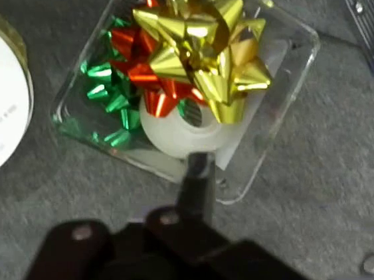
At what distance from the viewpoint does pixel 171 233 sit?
0.111 m

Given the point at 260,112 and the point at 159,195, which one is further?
the point at 159,195

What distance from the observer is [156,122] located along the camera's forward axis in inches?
9.83

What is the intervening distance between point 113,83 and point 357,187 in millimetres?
196

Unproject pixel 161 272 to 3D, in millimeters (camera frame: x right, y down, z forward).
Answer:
(-5, 31, 116)

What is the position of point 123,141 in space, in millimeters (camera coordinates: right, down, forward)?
(-33, 1, 265)

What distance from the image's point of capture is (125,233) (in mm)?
121

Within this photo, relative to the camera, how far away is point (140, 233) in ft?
0.388

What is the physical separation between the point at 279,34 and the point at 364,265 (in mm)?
196

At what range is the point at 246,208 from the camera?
329mm

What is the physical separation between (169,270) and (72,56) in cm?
20.5

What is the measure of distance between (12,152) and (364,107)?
0.227 m

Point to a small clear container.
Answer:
(291, 82)

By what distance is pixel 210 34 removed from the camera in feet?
0.722

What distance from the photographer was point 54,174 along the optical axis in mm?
303

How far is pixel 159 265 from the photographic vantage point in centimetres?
11.5

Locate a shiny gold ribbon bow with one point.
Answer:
(202, 45)

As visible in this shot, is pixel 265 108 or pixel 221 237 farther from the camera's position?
pixel 265 108

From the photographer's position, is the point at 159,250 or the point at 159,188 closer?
the point at 159,250
